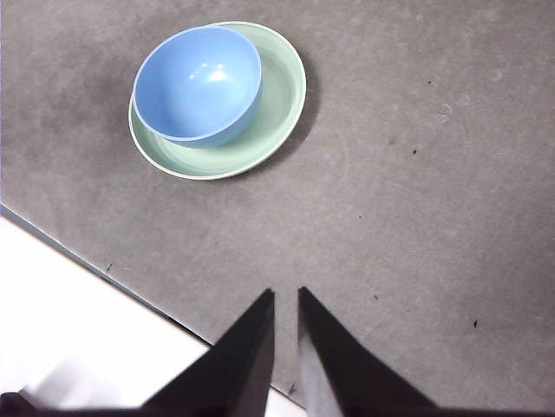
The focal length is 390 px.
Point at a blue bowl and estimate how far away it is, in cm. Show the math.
Position in the image: (197, 89)
Edges: (133, 86), (261, 86)
Span in the image = 261 − 133 = 128 px
Actual span ≈ 13.1 cm
Distance = focal length × actual span ÷ span in the image = 390 × 13.1 ÷ 128 = 39.9 cm
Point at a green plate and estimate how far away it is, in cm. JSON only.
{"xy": [284, 78], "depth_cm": 42.7}
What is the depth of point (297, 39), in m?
0.46
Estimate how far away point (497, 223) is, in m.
0.35
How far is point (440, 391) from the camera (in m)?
0.31
